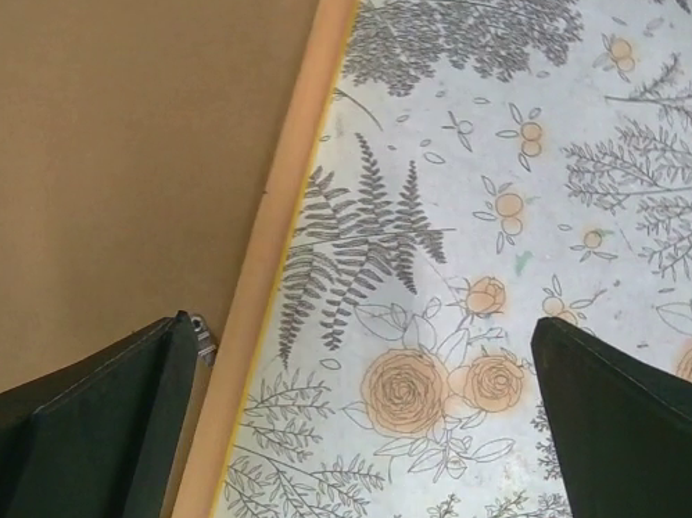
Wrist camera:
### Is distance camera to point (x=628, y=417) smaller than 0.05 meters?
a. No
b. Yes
a

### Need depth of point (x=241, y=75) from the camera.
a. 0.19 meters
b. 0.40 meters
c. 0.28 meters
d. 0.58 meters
c

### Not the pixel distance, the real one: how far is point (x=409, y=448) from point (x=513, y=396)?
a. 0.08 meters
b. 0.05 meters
b

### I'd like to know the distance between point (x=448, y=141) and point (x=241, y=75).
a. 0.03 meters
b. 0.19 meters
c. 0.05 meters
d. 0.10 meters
d

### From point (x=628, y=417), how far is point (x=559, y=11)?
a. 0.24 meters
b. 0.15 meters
a

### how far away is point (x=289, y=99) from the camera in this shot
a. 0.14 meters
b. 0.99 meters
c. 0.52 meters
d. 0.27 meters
d

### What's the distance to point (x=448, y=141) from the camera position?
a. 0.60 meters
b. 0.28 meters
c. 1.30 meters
b

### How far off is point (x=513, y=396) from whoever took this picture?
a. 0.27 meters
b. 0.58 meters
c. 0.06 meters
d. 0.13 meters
a

